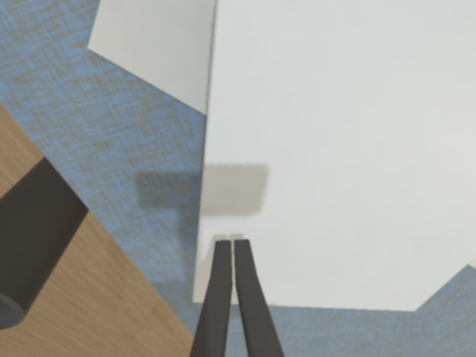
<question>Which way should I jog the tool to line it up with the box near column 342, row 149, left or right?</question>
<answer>right</answer>
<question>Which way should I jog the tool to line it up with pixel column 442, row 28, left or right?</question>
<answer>right</answer>
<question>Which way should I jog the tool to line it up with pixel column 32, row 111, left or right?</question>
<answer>left</answer>
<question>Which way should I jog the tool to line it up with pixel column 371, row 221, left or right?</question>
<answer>right</answer>
